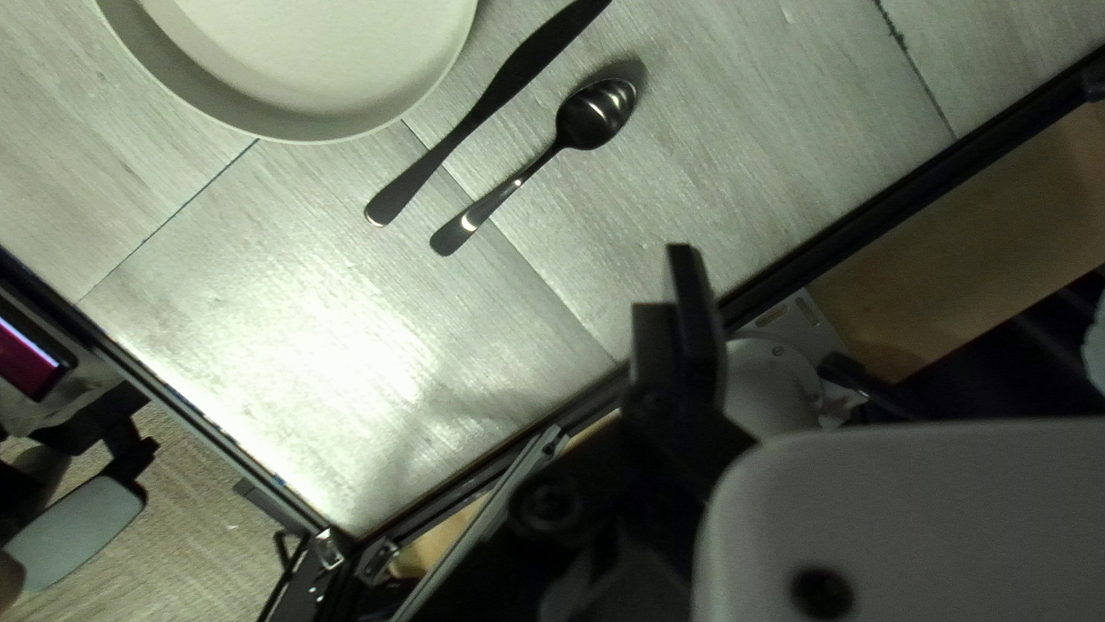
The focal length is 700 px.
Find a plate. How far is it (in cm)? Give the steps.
Position in the image: (280, 11)
Opposite edges: (115, 32), (468, 32)
Size in the image = 468 - 115 = 353 px
Actual size ≈ 22.7 cm
Depth = focal length * actual size / size in the image = 700 * 22.7 / 353 = 45.0 cm
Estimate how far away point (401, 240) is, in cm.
53.3
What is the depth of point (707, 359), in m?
0.11
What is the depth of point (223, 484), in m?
1.83
